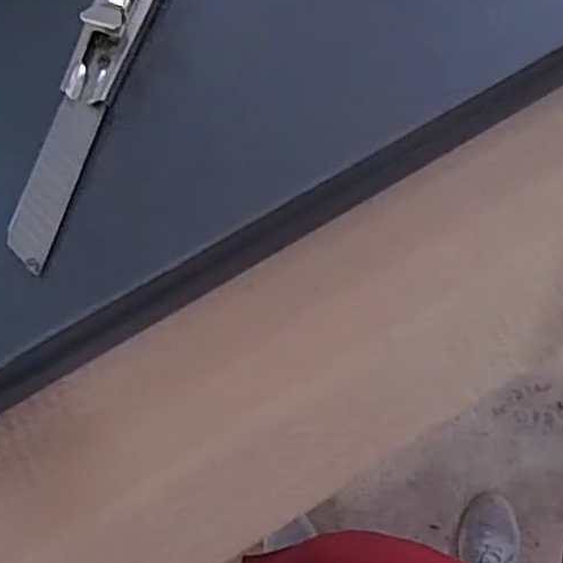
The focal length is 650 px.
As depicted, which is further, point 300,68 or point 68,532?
point 300,68

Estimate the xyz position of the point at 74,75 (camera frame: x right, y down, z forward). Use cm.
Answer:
(-8.4, -8.4, 26.7)

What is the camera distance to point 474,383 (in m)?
0.28

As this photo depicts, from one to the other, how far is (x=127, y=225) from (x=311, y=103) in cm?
10.3

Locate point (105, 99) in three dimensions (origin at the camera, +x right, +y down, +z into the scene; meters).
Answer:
(-0.071, -0.074, 0.267)

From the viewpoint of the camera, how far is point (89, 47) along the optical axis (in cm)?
27.1

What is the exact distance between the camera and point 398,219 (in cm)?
28.6

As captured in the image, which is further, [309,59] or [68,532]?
[309,59]

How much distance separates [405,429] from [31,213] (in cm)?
17.4

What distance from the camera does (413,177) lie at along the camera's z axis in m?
0.29

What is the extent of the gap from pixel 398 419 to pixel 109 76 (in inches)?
7.35

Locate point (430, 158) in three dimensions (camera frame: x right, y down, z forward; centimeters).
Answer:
(6.8, -5.6, 29.0)

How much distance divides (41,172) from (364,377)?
155 millimetres

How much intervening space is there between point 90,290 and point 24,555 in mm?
113

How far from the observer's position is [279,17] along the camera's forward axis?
0.29m

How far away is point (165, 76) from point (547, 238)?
17.9 cm

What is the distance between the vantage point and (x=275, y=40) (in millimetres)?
292

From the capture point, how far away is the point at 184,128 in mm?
277

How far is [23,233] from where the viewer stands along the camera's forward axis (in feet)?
0.83

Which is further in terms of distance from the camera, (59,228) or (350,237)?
(350,237)

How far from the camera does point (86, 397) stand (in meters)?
0.28
